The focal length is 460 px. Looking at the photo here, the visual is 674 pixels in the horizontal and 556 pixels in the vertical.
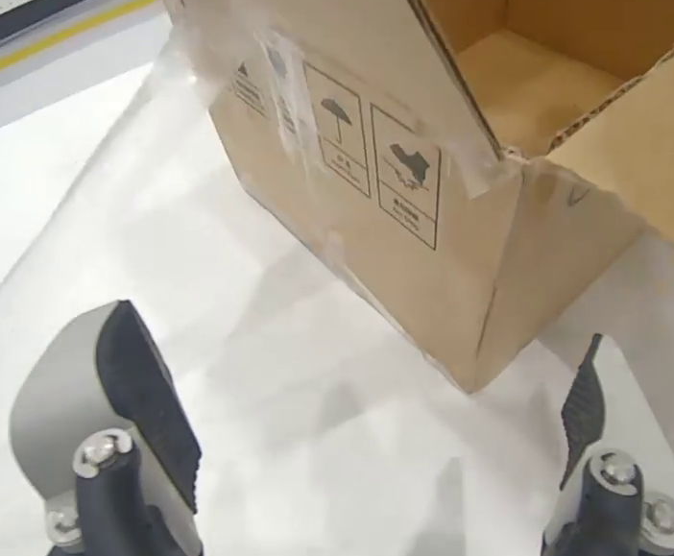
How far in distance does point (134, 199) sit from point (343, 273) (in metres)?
0.20

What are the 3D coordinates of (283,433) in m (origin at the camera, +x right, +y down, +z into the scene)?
(-0.029, 0.086, 0.248)

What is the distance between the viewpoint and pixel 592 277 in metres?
0.26

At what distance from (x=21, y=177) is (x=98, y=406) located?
16.59 inches

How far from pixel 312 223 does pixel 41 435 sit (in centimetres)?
21.0

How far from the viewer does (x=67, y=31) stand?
1.96 m

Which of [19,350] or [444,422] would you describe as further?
[19,350]

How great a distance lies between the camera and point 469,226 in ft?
0.52

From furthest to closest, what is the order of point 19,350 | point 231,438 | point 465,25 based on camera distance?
point 465,25
point 19,350
point 231,438

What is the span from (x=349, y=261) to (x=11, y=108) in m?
1.97

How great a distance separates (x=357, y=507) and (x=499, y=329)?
0.370 ft

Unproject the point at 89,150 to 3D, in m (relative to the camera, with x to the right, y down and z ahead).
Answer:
(-0.221, -0.114, 0.424)

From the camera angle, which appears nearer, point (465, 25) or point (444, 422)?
point (444, 422)

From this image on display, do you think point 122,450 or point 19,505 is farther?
point 19,505

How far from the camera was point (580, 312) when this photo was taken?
26.5 cm

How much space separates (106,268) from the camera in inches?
13.38

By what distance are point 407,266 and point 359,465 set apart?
0.11 meters

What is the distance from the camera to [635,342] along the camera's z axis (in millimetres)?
249

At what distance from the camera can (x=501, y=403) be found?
0.788 feet

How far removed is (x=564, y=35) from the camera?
1.307ft

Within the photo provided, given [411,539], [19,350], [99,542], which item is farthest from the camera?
[19,350]

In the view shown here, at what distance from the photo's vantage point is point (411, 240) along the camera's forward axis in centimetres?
19.5

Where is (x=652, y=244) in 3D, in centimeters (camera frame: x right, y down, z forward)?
(20.1, -2.2, 28.2)
